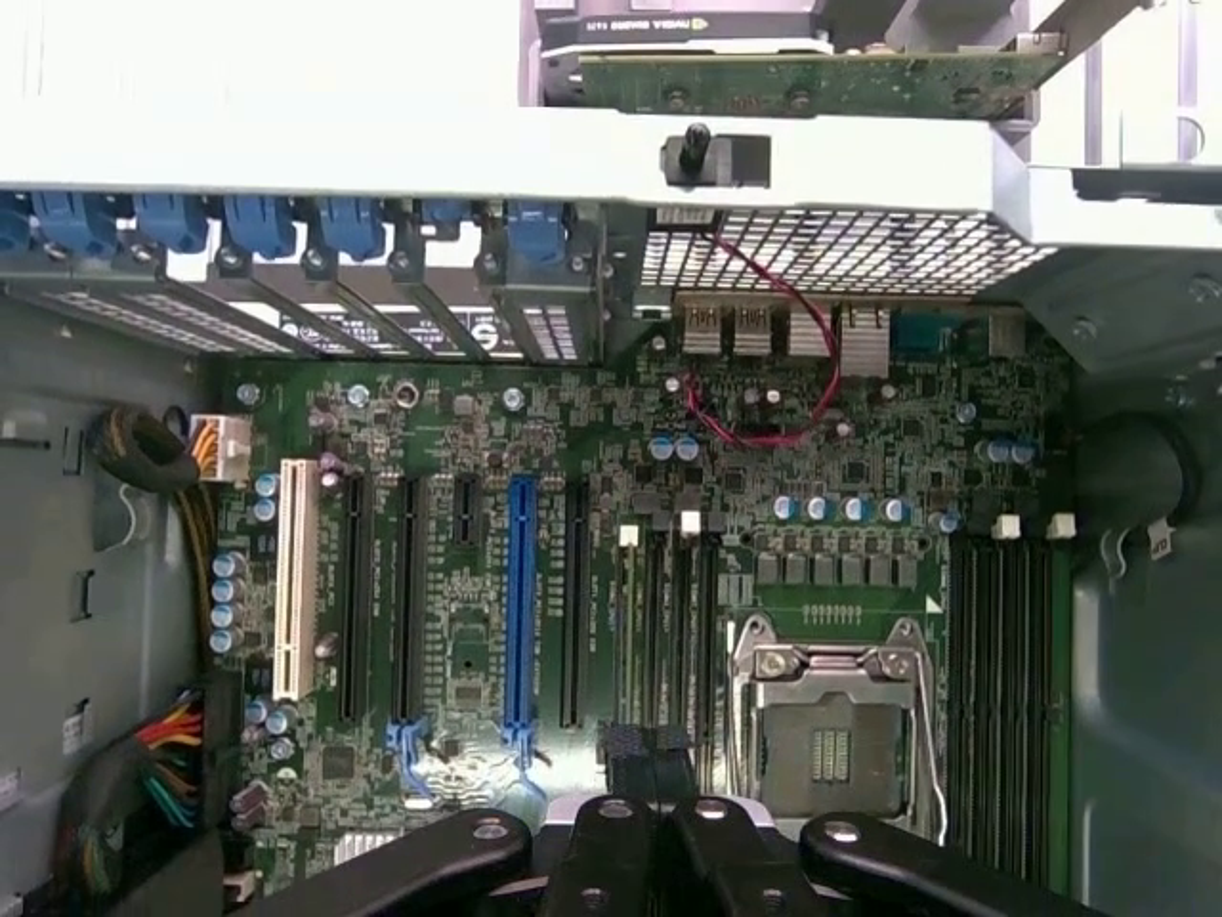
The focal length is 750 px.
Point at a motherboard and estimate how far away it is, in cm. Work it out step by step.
Position in the image: (503, 568)
Endpoints: (219, 628), (1033, 566)
Span in pixels = √((1033 - 219)² + (628 - 566)²) = 816 px
Actual span ≈ 30.6 cm
Distance = focal length × actual span / span in pixels = 750 × 30.6 / 816 = 28.1 cm
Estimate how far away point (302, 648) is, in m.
0.272
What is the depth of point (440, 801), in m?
0.281
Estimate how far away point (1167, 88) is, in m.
0.303
